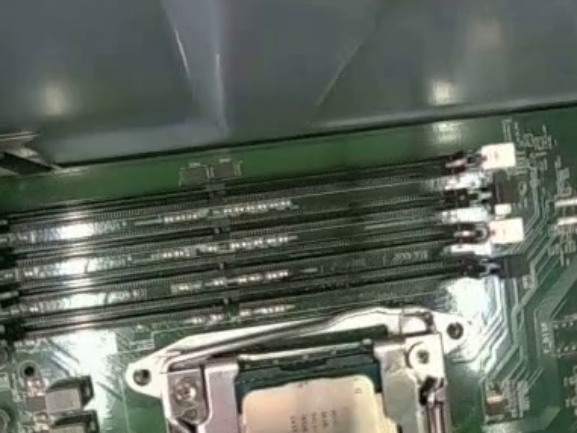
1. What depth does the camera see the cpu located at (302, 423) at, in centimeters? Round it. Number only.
17
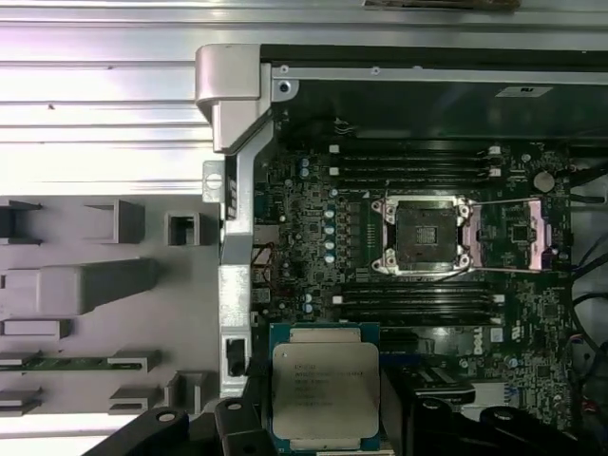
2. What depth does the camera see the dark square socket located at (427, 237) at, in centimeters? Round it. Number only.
35
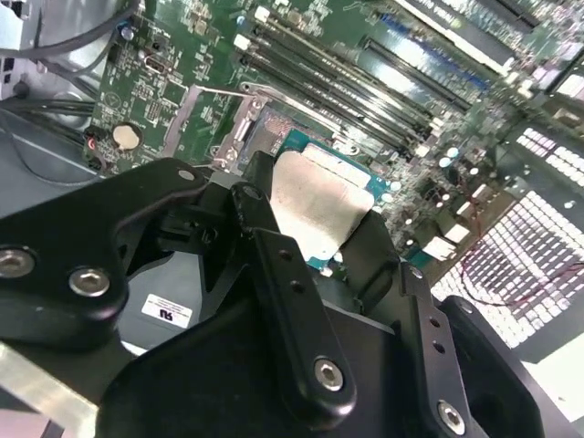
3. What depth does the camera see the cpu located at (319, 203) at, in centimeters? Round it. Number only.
15
